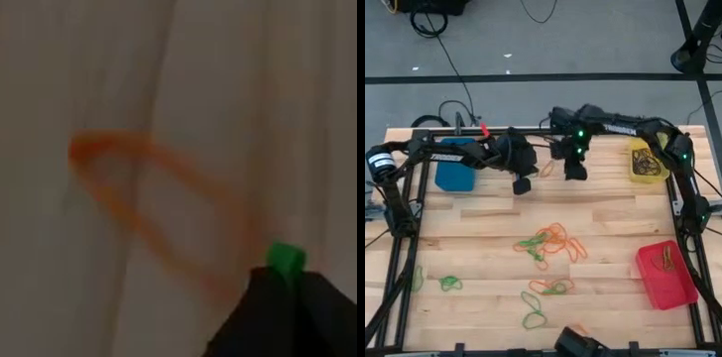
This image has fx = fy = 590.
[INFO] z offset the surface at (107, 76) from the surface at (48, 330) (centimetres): 3.3
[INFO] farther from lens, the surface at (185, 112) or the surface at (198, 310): surface at (185, 112)
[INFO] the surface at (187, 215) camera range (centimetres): 17.8
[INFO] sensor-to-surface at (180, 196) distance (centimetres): 18.1
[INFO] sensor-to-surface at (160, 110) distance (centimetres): 19.4
